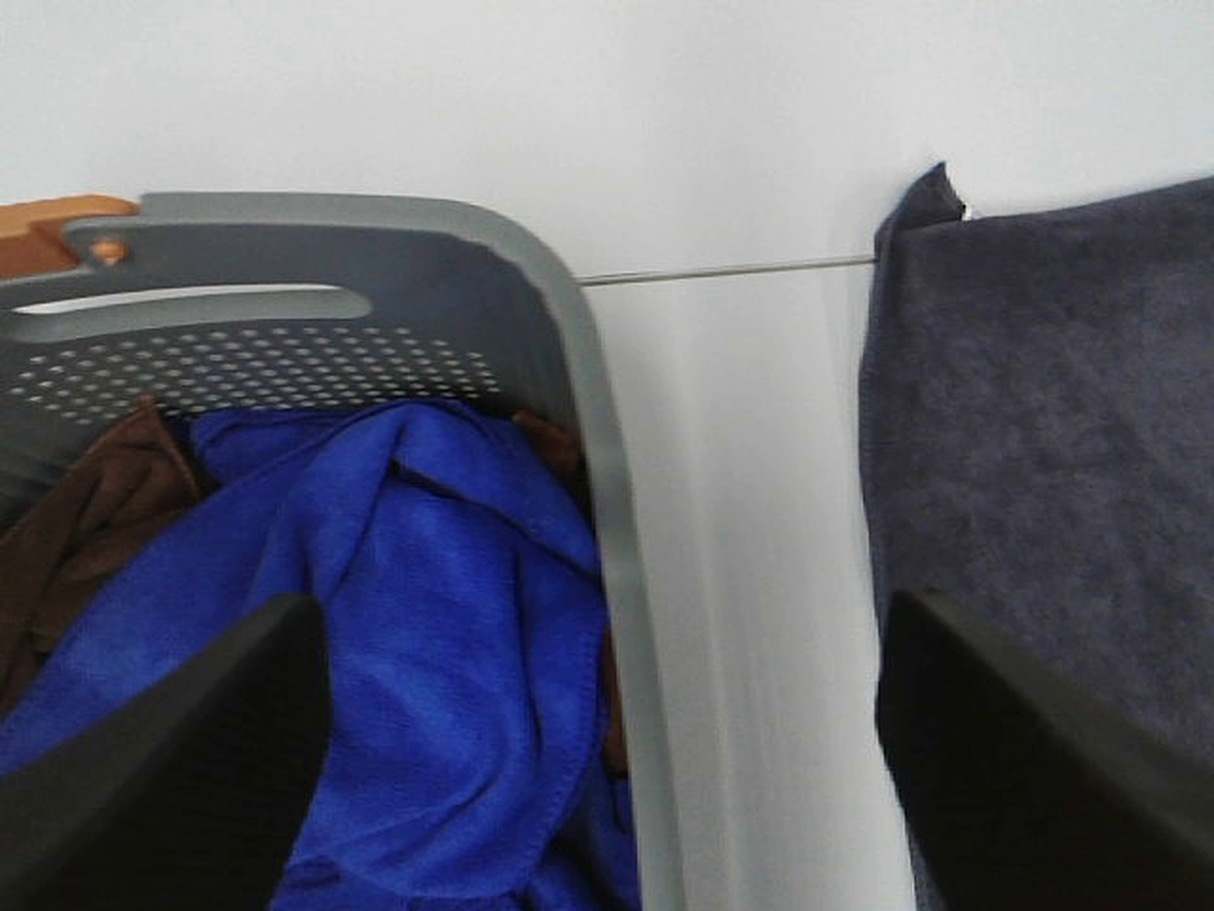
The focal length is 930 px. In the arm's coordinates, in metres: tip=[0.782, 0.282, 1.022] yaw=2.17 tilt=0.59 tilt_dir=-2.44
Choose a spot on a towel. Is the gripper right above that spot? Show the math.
Towel: at (1063, 439)
Where the gripper would land: (626, 642)
Error right in the picture ≈ 0.191 m
Error up in the picture ≈ 0.088 m
Picture right, in the arm's axes = (cos(yaw), sin(yaw)) = (cos(2.17), sin(2.17)) = (-0.564, 0.826)
Picture up, in the arm's axes = (-sin(yaw), cos(yaw)) = (-0.826, -0.564)
Move = error right × picture right + error up × picture up = 0.191 × (-0.564, 0.826) + 0.088 × (-0.826, -0.564) = (-0.180, 0.108) m
New position = tip + move = (0.782, 0.282) + (-0.180, 0.108) = (0.602, 0.390) m
Length of the move = √((-0.180)² + 0.108²) = 0.210 m
Lined up (within 0.02 m)? 0.210 ≥ 0.02, so no
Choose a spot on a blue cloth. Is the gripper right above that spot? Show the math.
Blue cloth: at (418, 608)
Where the gripper would land: (626, 642)
Error right in the picture ≈ -0.077 m
Error up in the picture ≈ 0.010 m
Picture right, in the arm's axes = (cos(yaw), sin(yaw)) = (cos(2.17), sin(2.17)) = (-0.564, 0.826)
Picture up, in the arm's axes = (-sin(yaw), cos(yaw)) = (-0.826, -0.564)
Move = error right × picture right + error up × picture up = -0.077 × (-0.564, 0.826) + 0.010 × (-0.826, -0.564) = (0.035, -0.069) m
New position = tip + move = (0.782, 0.282) + (0.035, -0.069) = (0.817, 0.213) m
Length of the move = √(0.035² + (-0.069)²) = 0.077 m
Lined up (within 0.02 m)? 0.077 ≥ 0.02, so no
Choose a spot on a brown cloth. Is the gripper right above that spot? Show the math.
Brown cloth: at (76, 532)
Where the gripper would land: (626, 642)
Error right in the picture ≈ -0.215 m
Error up in the picture ≈ 0.038 m
Picture right, in the arm's axes = (cos(yaw), sin(yaw)) = (cos(2.17), sin(2.17)) = (-0.564, 0.826)
Picture up, in the arm's axes = (-sin(yaw), cos(yaw)) = (-0.826, -0.564)
Move = error right × picture right + error up × picture up = -0.215 × (-0.564, 0.826) + 0.038 × (-0.826, -0.564) = (0.090, -0.199) m
New position = tip + move = (0.782, 0.282) + (0.090, -0.199) = (0.872, 0.083) m
Length of the move = √(0.090² + (-0.199)²) = 0.218 m
Lined up (within 0.02 m)? 0.218 ≥ 0.02, so no
